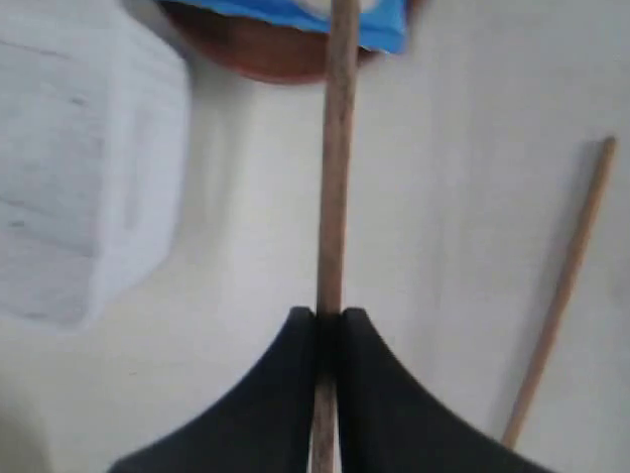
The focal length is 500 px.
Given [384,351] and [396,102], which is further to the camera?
[396,102]

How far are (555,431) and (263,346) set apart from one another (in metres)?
0.173

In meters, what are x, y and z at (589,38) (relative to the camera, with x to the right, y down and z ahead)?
(0.135, -0.097, 0.244)

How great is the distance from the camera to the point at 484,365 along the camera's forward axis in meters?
0.285

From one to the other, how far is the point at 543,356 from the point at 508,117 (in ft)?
0.435

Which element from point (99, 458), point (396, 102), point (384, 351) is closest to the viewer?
point (384, 351)

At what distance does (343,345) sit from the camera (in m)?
0.098

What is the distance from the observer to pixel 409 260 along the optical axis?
0.918ft

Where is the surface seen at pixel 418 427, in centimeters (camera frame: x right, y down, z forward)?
(1.4, 2.6, 6.9)

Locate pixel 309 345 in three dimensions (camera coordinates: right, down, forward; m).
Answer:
(-0.001, 0.021, 0.097)

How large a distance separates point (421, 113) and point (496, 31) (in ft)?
0.173

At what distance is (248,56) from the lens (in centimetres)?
25.6

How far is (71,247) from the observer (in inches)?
11.91

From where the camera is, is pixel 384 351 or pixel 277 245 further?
pixel 277 245

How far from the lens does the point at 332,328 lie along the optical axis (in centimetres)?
10.6

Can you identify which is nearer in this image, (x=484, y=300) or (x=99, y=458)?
(x=484, y=300)

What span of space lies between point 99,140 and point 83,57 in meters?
0.045

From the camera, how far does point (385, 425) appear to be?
0.069m

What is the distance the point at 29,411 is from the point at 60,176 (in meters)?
0.163

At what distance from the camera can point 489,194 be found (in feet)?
0.875

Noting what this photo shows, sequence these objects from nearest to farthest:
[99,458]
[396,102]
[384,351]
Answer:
[384,351]
[396,102]
[99,458]

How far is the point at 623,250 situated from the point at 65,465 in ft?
1.202

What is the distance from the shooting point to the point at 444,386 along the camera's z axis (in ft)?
0.953
